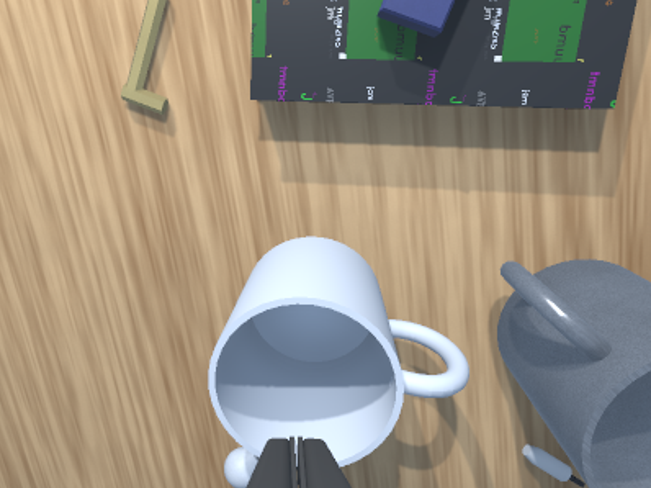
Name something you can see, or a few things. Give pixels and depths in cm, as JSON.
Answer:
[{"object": "plug", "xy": [550, 464], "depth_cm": 31.6}, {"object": "hex key", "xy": [144, 54], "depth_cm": 25.5}, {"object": "mug", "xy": [319, 354], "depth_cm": 30.5}, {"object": "bulb", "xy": [239, 467], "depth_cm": 30.7}, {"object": "book", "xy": [509, 5], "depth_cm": 23.5}]

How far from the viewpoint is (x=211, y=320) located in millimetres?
305

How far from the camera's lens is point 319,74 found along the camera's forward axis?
24.2 cm

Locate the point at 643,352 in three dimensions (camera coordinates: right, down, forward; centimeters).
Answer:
(11.7, 4.1, 20.1)

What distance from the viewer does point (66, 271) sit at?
0.297 meters

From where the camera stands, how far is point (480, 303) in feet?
0.983

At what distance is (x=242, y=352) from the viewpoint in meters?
0.263

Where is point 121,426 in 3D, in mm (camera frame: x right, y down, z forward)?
(-143, 127, 327)

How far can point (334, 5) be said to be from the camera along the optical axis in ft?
0.769

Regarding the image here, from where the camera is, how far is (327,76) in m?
0.243

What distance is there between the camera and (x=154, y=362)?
0.313 meters
